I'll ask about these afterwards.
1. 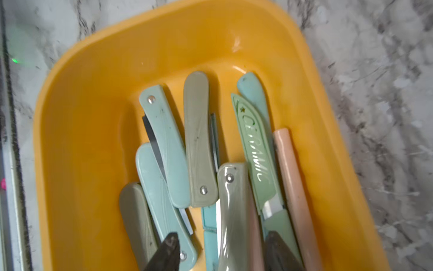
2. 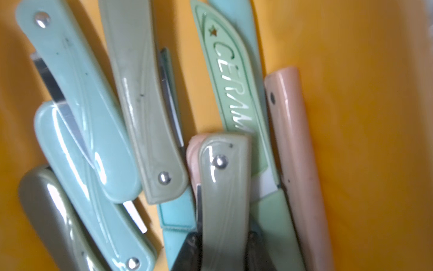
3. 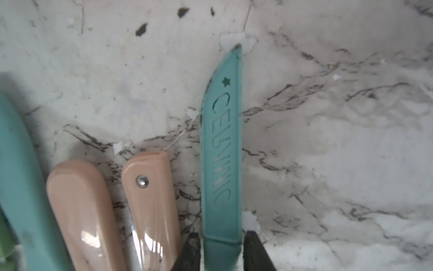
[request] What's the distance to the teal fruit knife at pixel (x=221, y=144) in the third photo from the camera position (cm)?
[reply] 8.8 cm
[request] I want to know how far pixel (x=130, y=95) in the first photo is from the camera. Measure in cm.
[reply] 17.4 cm
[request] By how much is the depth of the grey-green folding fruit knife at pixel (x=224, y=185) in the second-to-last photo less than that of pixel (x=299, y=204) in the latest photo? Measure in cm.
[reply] 2.2 cm
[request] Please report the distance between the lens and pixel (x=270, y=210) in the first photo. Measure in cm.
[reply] 14.2 cm
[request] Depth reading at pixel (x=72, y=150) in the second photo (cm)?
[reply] 9.6 cm
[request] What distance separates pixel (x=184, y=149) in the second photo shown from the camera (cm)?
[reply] 10.1 cm
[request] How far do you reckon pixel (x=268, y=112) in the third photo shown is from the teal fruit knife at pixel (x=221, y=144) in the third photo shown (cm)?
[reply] 2.7 cm
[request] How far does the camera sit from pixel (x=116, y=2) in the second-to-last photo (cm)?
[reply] 8.2 cm
